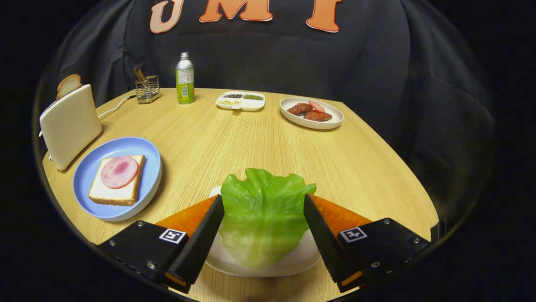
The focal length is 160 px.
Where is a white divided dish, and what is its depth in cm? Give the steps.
Location: (241, 100)
Edges: (216, 99), (265, 101)
Span in pixels = sqrt((265 - 216)^2 + (101 - 99)^2) = 49 px
True span: about 17.0 cm
Depth = focal length * true span / span in pixels = 160 * 17.0 / 49 = 55.5 cm
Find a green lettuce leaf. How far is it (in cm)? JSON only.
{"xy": [263, 217], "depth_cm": 13.9}
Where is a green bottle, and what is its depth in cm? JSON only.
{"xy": [185, 80], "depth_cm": 44.9}
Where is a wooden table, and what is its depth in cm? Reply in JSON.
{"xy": [221, 142], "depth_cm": 32.6}
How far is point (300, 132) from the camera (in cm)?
38.5
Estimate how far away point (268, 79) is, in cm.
71.4
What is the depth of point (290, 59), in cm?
64.5
